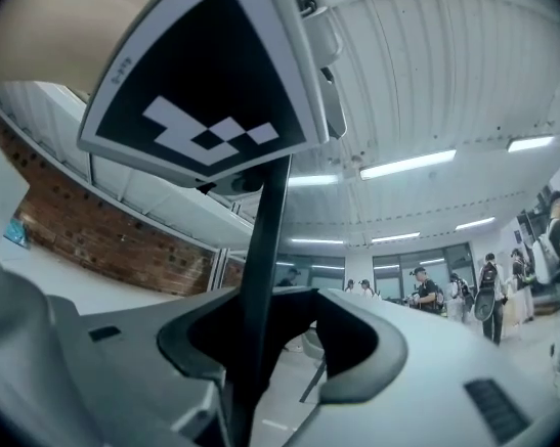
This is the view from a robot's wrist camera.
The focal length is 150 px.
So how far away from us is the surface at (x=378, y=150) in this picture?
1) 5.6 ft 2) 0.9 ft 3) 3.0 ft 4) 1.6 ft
1)
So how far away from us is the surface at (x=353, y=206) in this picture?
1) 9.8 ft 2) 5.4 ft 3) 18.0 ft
1)
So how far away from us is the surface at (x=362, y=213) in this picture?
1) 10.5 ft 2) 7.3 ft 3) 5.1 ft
1)
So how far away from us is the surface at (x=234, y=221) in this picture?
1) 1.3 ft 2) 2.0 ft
2)
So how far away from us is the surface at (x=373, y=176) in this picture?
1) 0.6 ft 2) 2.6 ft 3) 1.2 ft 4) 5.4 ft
4)
